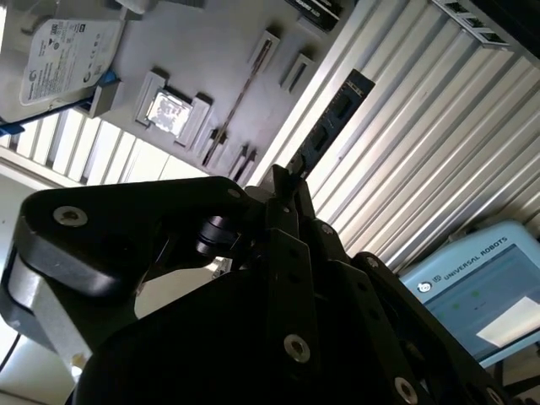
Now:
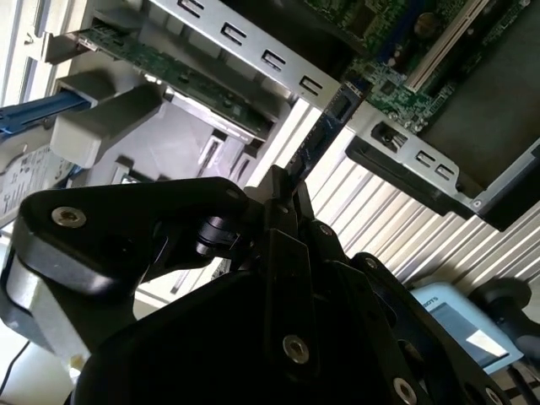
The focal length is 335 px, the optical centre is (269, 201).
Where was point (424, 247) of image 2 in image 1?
[489, 184]
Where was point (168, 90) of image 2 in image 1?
out of view
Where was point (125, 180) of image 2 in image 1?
[159, 95]
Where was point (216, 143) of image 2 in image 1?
[269, 43]
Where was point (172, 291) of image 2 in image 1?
hidden
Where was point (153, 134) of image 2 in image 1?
[193, 39]
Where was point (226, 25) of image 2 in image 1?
out of view
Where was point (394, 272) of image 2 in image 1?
[453, 214]
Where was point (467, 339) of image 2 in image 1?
[530, 293]
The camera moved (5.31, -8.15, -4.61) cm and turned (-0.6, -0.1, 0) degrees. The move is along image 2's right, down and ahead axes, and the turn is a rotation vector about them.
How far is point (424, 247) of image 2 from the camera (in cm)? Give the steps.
Same point in image 1: (489, 184)
Lens distortion: small
Corrected for the turn = (489, 184) rotated by (0.6, 0.1, 0) degrees = (490, 180)
Shift in y = 180 - 247 = -67 px
Pixels from centre = 180 - 201 = -21 px
Depth = (focal length × move down - pixels from centre × move ahead) / shift = (335 × (-8.15) - (-21) × (-4.61)) / (-67) = (-2730.25 - 96.81) / (-67) = -2827.06 / (-67) = 42.2 cm
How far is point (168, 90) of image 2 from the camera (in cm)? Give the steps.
Same point in image 1: out of view, so can't triangulate
Depth by eye ≈ 26.4 cm
